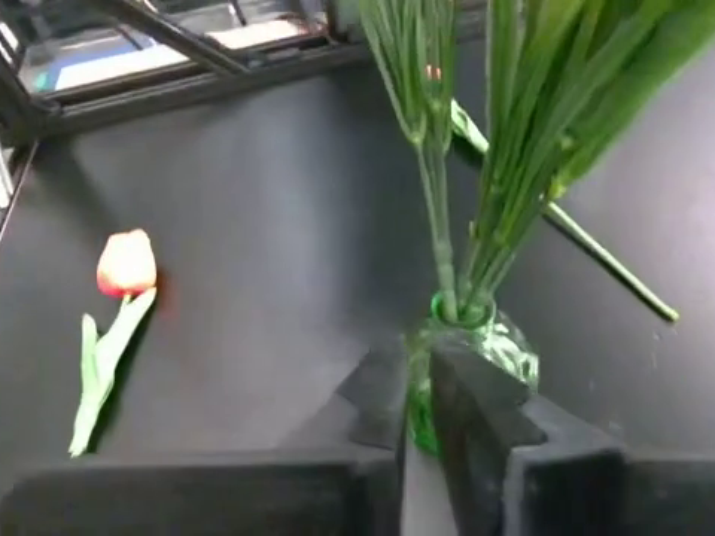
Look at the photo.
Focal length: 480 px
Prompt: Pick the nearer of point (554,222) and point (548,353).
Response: It looks like point (548,353) is nearer.

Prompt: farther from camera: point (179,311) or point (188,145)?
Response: That's point (188,145).

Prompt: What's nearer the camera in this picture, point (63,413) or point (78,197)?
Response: Point (63,413), it seems.

